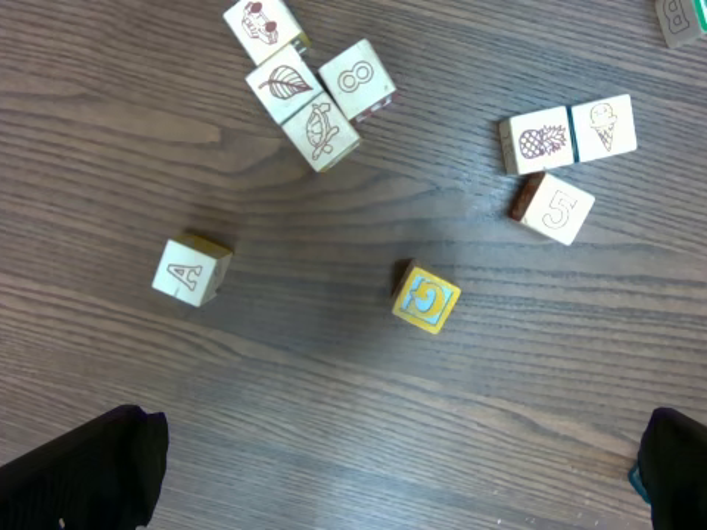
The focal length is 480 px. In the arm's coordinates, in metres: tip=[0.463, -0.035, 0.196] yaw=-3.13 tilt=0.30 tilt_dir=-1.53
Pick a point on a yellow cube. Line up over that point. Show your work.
Yellow cube: pixel (427, 295)
Going straight down, the gripper lands at: (386, 271)
Gap right in the picture ≈ 0.023 m
Gap up in the picture ≈ -0.008 m
Picture right, in the arm's axes = (cos(yaw), sin(yaw)) = (cos(-3.13), sin(-3.13)) = (-1.000, -0.012)
Picture up, in the arm's axes = (-sin(yaw), cos(yaw)) = (0.012, -1.000)
Move = gap right × picture right + gap up × picture up = 0.023 × (-1.000, -0.012) + (-0.008) × (0.012, -1.000) = (-0.023, 0.008) m
Target = tip + move = (0.463, -0.035) + (-0.023, 0.008) = (0.440, -0.027) m
Distance to move = √((-0.023)² + 0.008²) = 0.024 m
Lined up to begin with (within 0.02 m)? 0.024 ≥ 0.02, so no
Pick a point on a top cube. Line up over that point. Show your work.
Top cube: pixel (267, 41)
Going straight down, the gripper lands at: (386, 271)
Gap right in the picture ≈ -0.063 m
Gap up in the picture ≈ 0.124 m
Picture right, in the arm's axes = (cos(yaw), sin(yaw)) = (cos(-3.13), sin(-3.13)) = (-1.000, -0.012)
Picture up, in the arm's axes = (-sin(yaw), cos(yaw)) = (0.012, -1.000)
Move = gap right × picture right + gap up × picture up = -0.063 × (-1.000, -0.012) + 0.124 × (0.012, -1.000) = (0.064, -0.123) m
Target = tip + move = (0.463, -0.035) + (0.064, -0.123) = (0.527, -0.158) m
Distance to move = √(0.064² + (-0.123)²) = 0.139 m
Lined up to begin with (within 0.02 m)? 0.139 ≥ 0.02, so no
